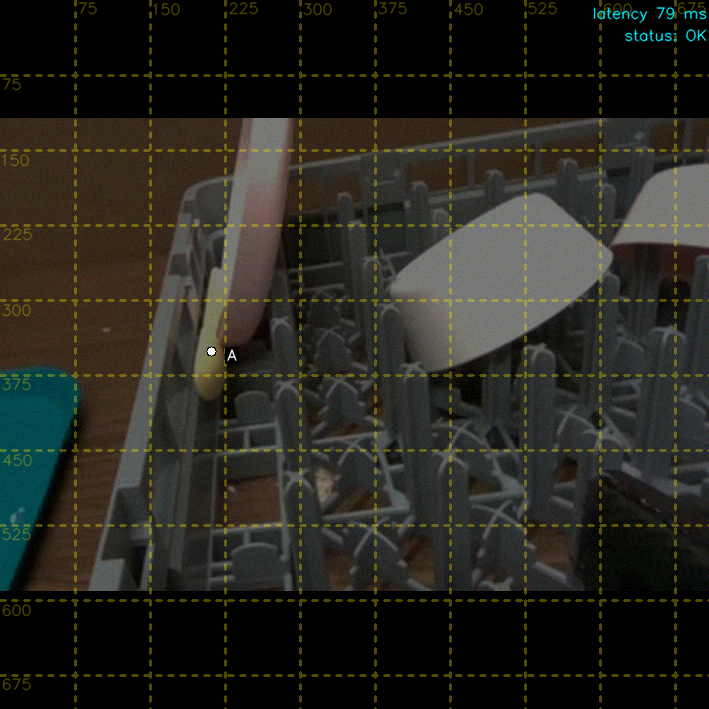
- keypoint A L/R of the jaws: Left.
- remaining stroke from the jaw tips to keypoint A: 22.6 cm.
